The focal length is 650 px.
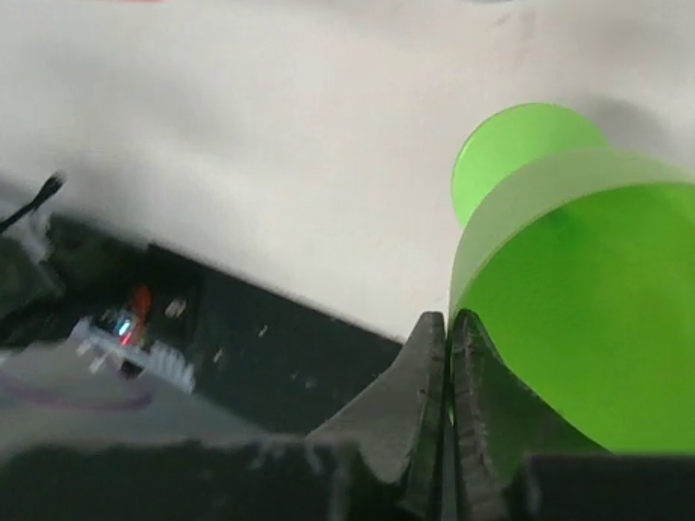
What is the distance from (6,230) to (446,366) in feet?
2.28

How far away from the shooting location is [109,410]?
27.79 inches

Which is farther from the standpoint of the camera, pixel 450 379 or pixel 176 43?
pixel 176 43

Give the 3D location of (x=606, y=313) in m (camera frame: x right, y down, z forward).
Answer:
(0.077, 0.016, 0.184)

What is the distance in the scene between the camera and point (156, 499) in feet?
0.11

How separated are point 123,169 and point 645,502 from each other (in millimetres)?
631

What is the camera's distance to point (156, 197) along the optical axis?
0.60 meters

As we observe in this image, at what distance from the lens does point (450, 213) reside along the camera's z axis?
0.44 meters

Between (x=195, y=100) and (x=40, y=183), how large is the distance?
0.759 ft

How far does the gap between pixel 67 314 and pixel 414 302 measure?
307 millimetres

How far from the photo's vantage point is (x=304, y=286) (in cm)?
52.7

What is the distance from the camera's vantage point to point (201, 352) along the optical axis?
61.0 cm

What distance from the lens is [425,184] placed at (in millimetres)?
445

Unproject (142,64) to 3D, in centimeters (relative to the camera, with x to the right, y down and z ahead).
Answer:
(-16.8, -16.5, 57.5)

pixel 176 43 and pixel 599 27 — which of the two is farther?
pixel 176 43

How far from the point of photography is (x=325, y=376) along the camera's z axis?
0.54 m

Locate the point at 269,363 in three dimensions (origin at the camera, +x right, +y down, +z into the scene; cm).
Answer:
(-6.2, 8.6, 56.6)

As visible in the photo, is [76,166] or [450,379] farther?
[76,166]

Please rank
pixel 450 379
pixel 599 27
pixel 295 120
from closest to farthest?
pixel 450 379
pixel 599 27
pixel 295 120

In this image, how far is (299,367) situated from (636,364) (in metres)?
0.40

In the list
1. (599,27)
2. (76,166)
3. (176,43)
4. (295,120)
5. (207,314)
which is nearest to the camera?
(599,27)

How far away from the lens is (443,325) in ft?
0.43

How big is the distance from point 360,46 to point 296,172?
109 mm
